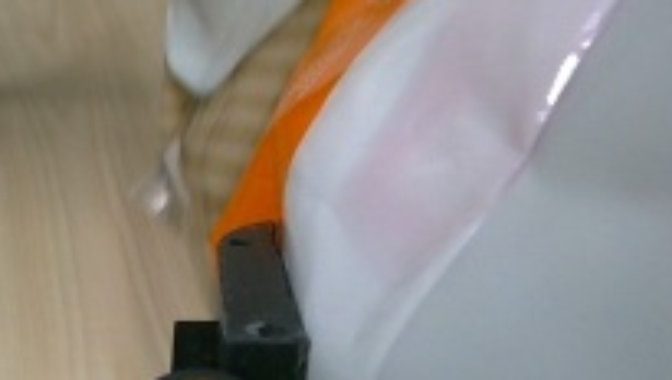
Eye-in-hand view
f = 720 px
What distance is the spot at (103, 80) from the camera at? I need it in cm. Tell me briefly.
The spot at (103, 80) is at a depth of 32.3 cm.
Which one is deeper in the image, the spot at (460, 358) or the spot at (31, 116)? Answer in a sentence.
Of the spot at (31, 116) and the spot at (460, 358), the more remote from the camera is the spot at (31, 116).
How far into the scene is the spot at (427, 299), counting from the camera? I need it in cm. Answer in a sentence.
The camera is separated from the spot at (427, 299) by 7.3 cm.
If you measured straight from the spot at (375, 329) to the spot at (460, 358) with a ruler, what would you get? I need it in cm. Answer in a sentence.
Between the spot at (375, 329) and the spot at (460, 358), the distance is 1.1 cm.
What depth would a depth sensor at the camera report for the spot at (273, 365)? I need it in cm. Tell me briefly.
The depth of the spot at (273, 365) is 8.0 cm.
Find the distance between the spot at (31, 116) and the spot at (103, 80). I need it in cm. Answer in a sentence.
The distance separating the spot at (31, 116) and the spot at (103, 80) is roughly 3.7 cm.
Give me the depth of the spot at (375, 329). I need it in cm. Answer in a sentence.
The camera sees the spot at (375, 329) at a depth of 7.7 cm.
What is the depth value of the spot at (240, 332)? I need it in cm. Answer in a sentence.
Looking through the camera, the spot at (240, 332) is about 8.1 cm away.
